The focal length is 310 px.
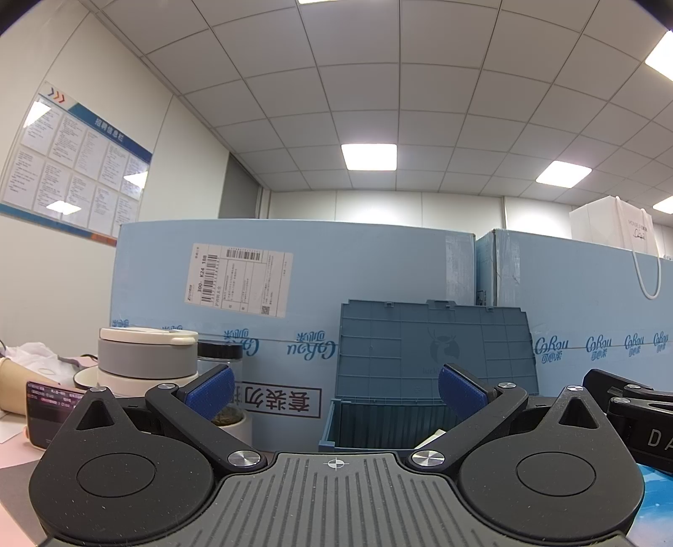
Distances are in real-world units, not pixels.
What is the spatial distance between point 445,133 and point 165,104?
254.6cm

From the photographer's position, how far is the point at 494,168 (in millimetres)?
3140

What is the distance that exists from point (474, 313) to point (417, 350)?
0.251ft

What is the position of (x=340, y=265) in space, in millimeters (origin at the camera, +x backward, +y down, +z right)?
(-349, -28, 3)

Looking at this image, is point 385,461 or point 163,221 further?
point 163,221

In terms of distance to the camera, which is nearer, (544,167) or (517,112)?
(517,112)

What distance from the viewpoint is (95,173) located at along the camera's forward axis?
1457 millimetres

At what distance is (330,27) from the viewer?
4.802 feet

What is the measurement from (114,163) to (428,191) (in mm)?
3710

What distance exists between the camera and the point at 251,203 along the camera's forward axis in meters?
3.938

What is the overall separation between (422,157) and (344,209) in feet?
4.583

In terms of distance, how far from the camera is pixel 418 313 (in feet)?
1.005

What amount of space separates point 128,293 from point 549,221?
4.765 metres

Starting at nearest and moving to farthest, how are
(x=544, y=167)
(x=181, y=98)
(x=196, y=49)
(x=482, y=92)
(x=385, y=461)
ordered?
(x=385, y=461) < (x=196, y=49) < (x=482, y=92) < (x=181, y=98) < (x=544, y=167)

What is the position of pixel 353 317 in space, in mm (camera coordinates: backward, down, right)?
(-305, 25, 14)

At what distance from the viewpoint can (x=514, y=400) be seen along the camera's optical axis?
8.3cm

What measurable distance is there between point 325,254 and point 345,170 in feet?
11.834

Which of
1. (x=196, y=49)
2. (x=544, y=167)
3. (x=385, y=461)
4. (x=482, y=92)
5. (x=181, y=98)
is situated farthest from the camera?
(x=544, y=167)

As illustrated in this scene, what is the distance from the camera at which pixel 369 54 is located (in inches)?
67.05

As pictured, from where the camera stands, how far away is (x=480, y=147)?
9.011 feet

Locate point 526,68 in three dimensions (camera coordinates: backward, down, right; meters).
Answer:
(-1.505, -1.579, 1.336)

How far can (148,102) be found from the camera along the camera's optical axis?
1.780 m
